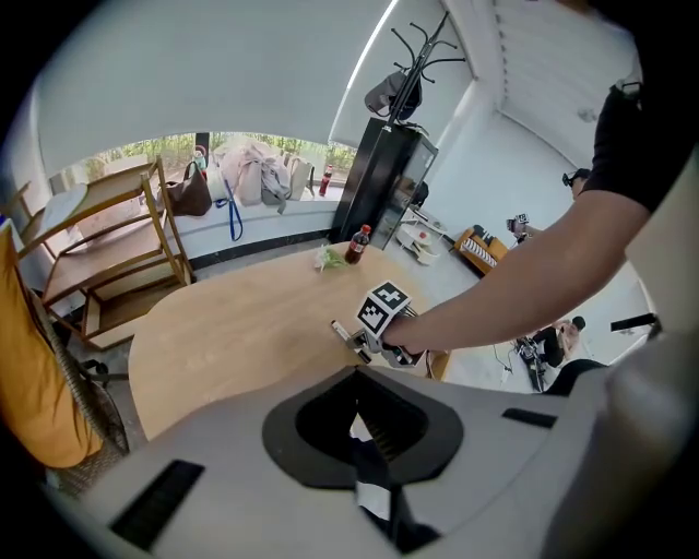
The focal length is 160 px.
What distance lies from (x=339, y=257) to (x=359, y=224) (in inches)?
25.17

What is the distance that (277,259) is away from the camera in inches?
20.70

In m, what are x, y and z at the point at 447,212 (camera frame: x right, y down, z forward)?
(1.818, -1.358, 2.767)

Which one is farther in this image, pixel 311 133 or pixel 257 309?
pixel 311 133

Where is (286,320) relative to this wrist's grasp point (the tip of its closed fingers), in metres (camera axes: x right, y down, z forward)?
(-0.175, 0.043, 0.291)

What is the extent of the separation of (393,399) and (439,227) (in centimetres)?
204.7

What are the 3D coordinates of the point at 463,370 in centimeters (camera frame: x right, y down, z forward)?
(87.5, 69.0, 106.4)

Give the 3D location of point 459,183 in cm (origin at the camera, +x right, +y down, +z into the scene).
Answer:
(194.4, -180.6, 242.7)

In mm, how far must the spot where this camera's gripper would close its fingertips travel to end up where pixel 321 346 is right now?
311

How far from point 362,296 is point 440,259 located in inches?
85.08

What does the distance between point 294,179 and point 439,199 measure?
292.0cm

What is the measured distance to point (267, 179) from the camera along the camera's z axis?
0.77 meters

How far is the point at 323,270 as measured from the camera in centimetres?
57.2

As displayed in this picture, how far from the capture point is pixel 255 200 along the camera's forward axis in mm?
802

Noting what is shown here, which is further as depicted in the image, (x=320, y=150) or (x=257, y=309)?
(x=320, y=150)

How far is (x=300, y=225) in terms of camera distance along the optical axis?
1.20m

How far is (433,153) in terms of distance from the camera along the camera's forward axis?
2.997 feet

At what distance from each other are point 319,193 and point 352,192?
0.30 meters

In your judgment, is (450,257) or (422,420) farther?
(450,257)

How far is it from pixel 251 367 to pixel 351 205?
1007 millimetres

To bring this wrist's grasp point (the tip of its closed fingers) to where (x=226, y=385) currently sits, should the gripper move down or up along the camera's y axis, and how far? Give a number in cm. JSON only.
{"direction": "down", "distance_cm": 15.3}

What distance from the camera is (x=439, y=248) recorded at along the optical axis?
2549mm

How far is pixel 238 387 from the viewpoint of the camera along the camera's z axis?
0.26m

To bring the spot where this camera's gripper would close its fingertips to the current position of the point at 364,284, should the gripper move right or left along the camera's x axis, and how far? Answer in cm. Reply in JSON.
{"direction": "right", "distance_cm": 3.6}

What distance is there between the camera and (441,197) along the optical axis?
2710 mm

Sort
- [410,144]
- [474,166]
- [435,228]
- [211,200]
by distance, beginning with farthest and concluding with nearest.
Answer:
[474,166] > [435,228] > [410,144] > [211,200]

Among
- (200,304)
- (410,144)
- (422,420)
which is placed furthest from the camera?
(410,144)
